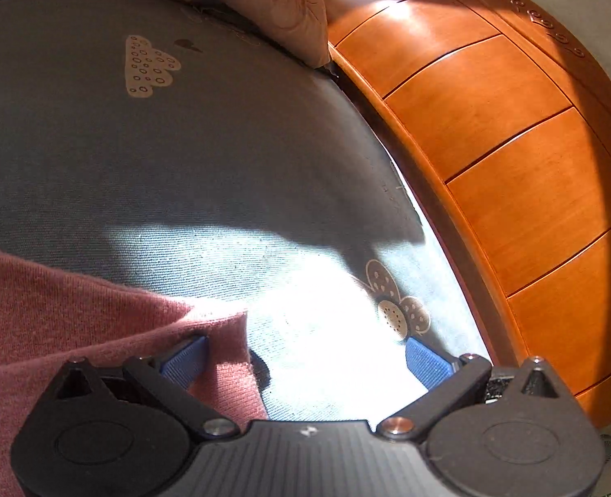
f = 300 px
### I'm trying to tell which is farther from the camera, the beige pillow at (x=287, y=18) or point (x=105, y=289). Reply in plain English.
The beige pillow at (x=287, y=18) is the more distant one.

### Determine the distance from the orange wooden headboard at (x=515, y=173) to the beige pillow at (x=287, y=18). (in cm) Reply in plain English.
I'd say 53.9 centimeters.

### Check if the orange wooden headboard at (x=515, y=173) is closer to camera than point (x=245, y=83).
No.

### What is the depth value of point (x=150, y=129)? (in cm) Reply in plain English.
Somewhere near 19.6 centimeters.

